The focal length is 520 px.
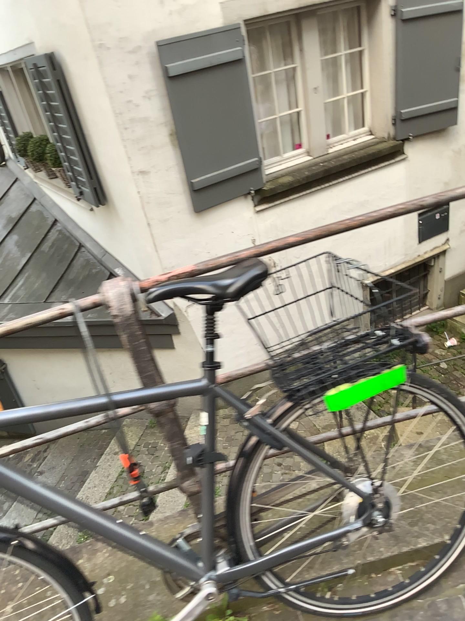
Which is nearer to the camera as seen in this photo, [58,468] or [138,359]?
[138,359]

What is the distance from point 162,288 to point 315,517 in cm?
93

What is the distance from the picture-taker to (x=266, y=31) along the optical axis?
416 cm

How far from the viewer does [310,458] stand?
1239mm

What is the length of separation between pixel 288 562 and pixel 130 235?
130 inches

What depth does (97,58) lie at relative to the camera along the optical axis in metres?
3.39

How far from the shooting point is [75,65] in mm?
3762

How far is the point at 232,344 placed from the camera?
462 cm

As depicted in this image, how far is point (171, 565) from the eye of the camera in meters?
1.29

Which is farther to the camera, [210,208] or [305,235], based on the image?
[210,208]

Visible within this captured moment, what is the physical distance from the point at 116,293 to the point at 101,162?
3.33 meters

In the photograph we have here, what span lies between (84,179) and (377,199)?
8.59 ft

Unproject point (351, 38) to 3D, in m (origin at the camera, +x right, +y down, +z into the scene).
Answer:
(1.01, -2.32, 4.45)

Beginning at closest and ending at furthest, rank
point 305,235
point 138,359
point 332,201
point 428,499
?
point 305,235
point 138,359
point 428,499
point 332,201

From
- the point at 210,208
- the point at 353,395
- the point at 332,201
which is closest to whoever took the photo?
the point at 353,395

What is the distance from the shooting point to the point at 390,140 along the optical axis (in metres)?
4.63

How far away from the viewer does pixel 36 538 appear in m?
1.26

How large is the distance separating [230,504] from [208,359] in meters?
0.38

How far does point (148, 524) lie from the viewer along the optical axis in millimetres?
1718

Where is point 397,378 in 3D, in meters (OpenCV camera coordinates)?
(0.34, 0.14, 1.06)

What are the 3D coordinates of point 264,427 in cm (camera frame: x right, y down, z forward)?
(7, 28, 120)

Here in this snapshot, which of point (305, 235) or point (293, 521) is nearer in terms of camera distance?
point (305, 235)

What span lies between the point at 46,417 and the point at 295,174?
369 cm
